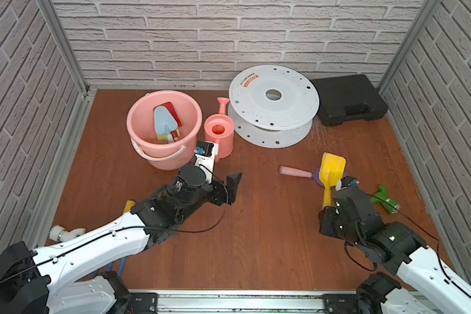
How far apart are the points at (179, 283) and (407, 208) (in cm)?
68.8
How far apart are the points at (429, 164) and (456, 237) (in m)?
0.22
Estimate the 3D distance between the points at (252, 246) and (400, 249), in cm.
40.0
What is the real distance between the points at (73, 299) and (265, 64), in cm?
92.0
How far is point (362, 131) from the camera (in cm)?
110.5
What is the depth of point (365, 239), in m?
0.60
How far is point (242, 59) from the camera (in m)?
1.17
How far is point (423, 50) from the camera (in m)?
1.02
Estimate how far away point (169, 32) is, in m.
1.07
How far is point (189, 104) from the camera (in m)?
0.95
